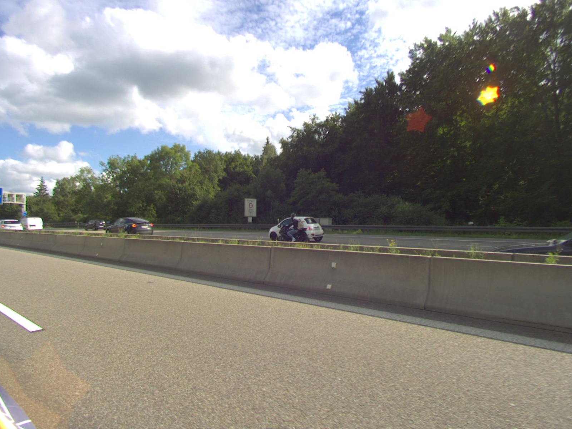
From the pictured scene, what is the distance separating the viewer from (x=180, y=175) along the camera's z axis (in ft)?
189

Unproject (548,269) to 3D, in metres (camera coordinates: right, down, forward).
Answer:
(3.52, 0.72, 4.86)

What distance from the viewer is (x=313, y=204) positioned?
40.3 meters

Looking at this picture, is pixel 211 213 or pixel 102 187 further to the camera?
pixel 102 187

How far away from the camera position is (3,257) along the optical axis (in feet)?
48.1

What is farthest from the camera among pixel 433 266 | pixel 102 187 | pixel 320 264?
pixel 102 187

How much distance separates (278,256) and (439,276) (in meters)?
3.37

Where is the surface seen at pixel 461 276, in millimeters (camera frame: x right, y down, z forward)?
(2654, 916, 5475)

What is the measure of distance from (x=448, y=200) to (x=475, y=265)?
114 feet

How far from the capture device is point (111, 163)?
70.2 m

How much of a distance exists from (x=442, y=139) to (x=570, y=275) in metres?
36.1

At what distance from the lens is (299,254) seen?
750cm

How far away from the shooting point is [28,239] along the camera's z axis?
19546 mm

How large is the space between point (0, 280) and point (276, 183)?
36201 millimetres

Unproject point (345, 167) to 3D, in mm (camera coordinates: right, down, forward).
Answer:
(7691, -5870, 46435)

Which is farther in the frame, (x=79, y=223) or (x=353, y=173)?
(x=79, y=223)

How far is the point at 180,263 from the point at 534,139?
2976 centimetres

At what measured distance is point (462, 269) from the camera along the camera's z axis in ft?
18.0

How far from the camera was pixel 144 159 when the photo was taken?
66.5 meters

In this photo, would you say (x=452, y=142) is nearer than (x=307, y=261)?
No

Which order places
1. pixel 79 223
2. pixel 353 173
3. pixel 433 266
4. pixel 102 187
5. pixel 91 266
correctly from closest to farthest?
pixel 433 266, pixel 91 266, pixel 353 173, pixel 79 223, pixel 102 187

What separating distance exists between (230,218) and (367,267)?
1679 inches

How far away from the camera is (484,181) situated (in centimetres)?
3538
